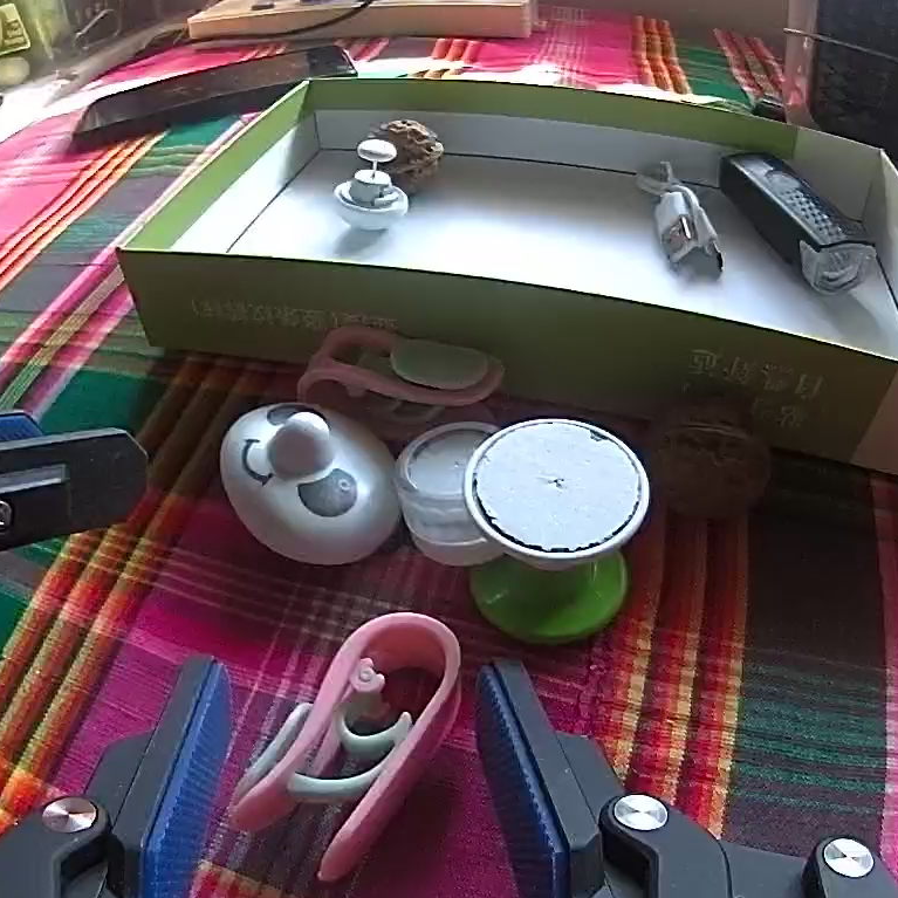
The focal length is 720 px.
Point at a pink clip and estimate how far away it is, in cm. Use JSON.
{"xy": [393, 642], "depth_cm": 12.7}
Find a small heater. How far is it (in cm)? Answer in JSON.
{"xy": [862, 50], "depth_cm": 20.6}
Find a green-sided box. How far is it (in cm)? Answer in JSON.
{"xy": [529, 256], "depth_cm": 21.9}
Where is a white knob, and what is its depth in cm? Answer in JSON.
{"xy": [302, 441], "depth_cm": 14.7}
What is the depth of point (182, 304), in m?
0.192
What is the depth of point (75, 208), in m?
0.300
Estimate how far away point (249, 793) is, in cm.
11.2
